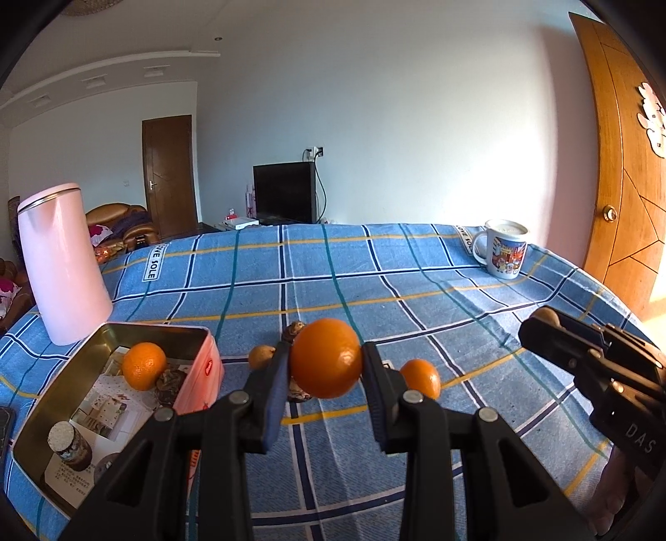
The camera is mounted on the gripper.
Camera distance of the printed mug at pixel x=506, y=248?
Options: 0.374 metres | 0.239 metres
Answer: 0.374 metres
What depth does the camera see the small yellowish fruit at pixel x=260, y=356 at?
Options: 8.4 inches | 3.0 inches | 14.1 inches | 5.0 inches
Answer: 8.4 inches
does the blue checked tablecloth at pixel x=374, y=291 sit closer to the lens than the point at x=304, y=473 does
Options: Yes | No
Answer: No
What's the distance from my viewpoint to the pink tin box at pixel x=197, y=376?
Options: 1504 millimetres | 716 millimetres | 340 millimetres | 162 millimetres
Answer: 162 millimetres
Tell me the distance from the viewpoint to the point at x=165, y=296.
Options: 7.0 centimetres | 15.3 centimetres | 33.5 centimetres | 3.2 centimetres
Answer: 33.5 centimetres
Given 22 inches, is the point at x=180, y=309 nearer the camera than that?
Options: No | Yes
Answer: Yes
